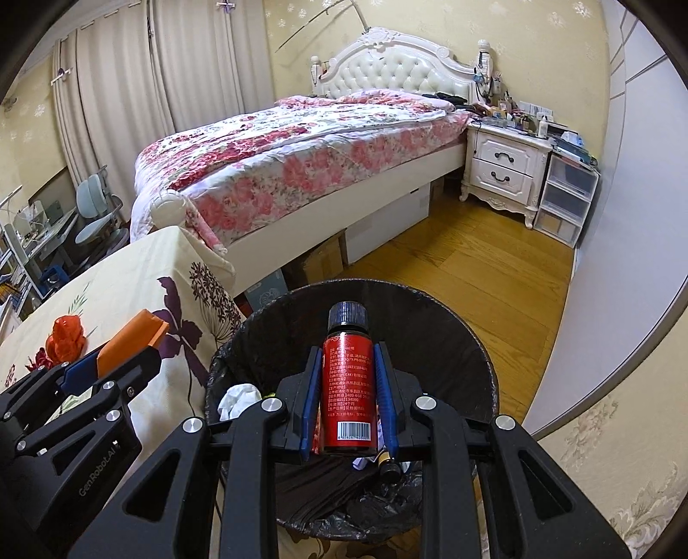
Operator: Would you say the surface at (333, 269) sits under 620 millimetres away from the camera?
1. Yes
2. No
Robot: 2
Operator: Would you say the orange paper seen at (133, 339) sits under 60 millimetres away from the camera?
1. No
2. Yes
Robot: 1
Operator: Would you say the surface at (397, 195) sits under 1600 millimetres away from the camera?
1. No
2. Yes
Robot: 2
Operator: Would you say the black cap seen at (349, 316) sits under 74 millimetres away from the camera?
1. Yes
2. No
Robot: 2
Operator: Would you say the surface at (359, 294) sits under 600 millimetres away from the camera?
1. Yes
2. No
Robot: 1
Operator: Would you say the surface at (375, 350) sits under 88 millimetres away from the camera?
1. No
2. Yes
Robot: 1
